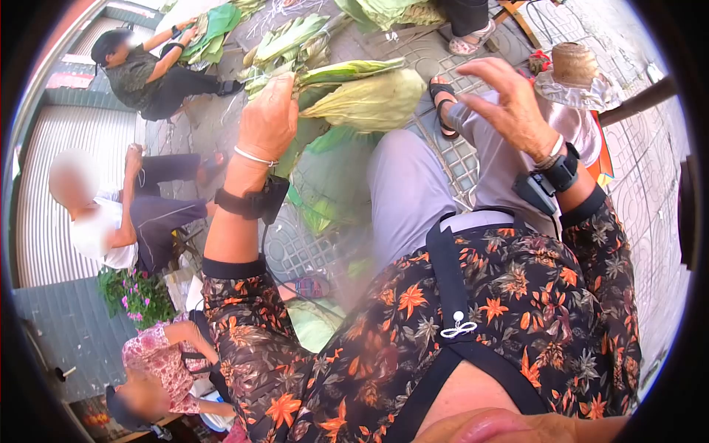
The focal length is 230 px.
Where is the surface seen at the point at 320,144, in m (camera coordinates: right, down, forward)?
(-0.096, -0.232, 0.747)

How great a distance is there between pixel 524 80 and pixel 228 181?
1.240ft

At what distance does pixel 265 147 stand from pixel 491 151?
33.3 centimetres

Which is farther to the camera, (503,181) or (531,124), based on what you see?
(503,181)

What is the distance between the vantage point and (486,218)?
305mm

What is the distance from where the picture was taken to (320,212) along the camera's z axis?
2.502ft

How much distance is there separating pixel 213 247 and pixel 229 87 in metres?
1.14

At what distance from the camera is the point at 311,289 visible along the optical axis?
32.67 inches

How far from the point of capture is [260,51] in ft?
2.46

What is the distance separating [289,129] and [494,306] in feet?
1.01

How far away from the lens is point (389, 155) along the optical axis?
415 millimetres

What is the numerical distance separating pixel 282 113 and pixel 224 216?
147 mm

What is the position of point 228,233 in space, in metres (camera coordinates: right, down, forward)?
(-0.151, 0.026, 0.256)

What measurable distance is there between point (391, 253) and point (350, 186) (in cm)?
37.8

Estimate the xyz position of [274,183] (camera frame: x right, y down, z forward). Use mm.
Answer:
(-105, -42, 306)

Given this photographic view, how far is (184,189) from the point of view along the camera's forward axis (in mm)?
1224

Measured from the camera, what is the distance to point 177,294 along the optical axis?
1109mm

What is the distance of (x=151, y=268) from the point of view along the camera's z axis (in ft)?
2.44

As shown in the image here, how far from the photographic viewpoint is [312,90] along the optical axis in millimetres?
334
